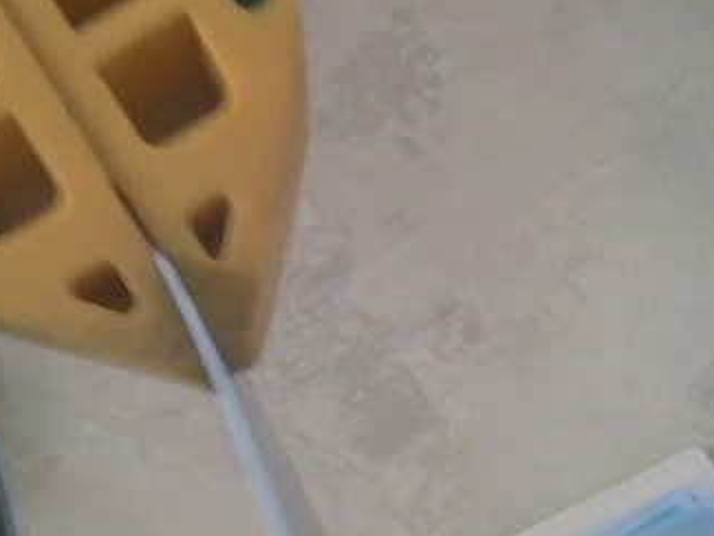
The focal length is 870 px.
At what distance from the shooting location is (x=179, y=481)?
42.7cm

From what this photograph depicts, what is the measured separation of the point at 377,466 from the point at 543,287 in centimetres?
11.2

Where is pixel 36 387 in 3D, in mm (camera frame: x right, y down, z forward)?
(-198, 74, 520)

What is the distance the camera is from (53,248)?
0.269ft

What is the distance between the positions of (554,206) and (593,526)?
16.5 centimetres

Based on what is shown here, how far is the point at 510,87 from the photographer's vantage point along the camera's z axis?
1.646 ft

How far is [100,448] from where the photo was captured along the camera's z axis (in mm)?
465

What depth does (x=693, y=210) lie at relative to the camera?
0.400 meters

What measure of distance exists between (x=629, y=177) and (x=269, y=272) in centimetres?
36.5

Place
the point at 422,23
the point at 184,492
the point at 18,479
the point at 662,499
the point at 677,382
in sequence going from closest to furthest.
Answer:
the point at 662,499
the point at 677,382
the point at 184,492
the point at 18,479
the point at 422,23

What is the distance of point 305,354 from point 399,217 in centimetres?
9.2

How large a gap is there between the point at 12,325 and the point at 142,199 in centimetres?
1.9

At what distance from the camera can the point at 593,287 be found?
1.300 ft

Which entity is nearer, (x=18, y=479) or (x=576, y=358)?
(x=576, y=358)

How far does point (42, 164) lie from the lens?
0.086 m

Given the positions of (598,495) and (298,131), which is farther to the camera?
(598,495)

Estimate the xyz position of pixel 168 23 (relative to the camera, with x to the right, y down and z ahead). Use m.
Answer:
(-0.018, -0.023, 0.082)

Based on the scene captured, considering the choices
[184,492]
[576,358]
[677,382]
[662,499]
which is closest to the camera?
[662,499]

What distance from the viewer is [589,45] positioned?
496 mm

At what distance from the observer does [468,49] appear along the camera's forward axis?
53.9cm

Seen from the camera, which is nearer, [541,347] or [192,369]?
[192,369]

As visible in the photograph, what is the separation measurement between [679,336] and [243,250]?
313mm

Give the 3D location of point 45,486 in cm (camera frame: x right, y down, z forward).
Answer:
(-17.3, 12.1, 46.5)
